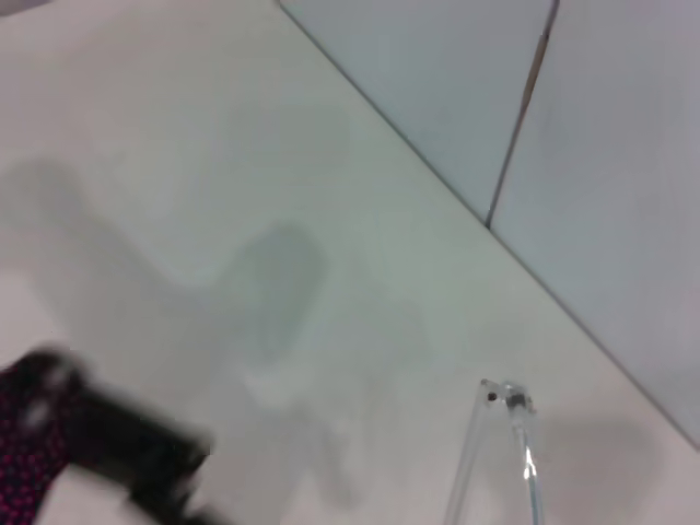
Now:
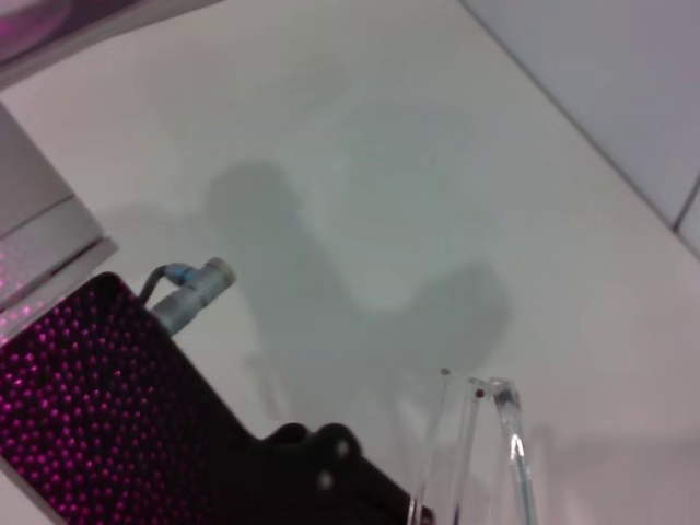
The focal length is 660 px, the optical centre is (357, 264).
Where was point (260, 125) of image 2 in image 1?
[75, 141]
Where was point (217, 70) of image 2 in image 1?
[26, 85]
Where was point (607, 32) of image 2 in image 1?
[412, 39]
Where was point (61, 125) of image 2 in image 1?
out of view
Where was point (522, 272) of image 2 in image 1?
[350, 278]
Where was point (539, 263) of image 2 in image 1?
[367, 267]
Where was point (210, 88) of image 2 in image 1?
[18, 104]
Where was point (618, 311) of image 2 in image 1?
[441, 308]
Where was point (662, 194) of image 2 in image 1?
[475, 192]
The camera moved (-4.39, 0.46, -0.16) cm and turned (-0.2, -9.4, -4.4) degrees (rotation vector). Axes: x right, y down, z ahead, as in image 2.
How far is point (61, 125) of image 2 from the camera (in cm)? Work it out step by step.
Same point in image 1: out of view, so can't triangulate
Depth by eye ~ 56.2 cm
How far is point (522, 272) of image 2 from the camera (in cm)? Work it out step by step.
Same point in image 1: (350, 278)
Lens distortion: small
With the camera's turn undone = (350, 278) rotated by (0.2, 9.4, 4.4) degrees = (458, 279)
Parallax in x = 458 - 522 = -64 px
Pixels from centre = 458 - 357 = 101 px
Depth = (focal length * move right - pixels from centre * move ahead) / parallax = (660 * (-4.39) - 101 * (-0.16)) / (-64) = (-2897.4 - (-16.16)) / (-64) = -2881.24 / (-64) = 45.0 cm
